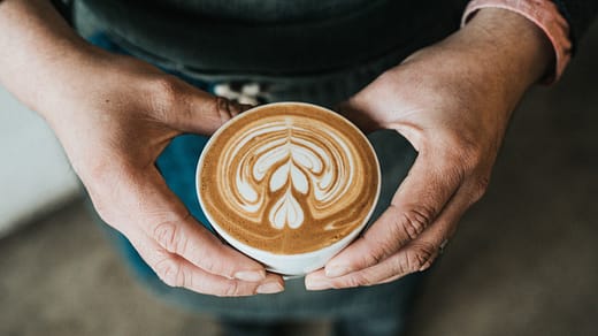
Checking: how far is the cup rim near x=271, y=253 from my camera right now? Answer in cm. 46.5 centimetres, roughly.
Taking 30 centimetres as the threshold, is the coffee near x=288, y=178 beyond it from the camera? yes
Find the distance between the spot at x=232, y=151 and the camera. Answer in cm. It's 49.6 centimetres away.
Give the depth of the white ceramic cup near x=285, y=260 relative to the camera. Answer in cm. Depth: 46.8 centimetres.
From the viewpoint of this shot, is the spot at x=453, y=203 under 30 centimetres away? no
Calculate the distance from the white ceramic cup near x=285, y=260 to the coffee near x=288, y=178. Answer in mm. I get 47 millimetres.
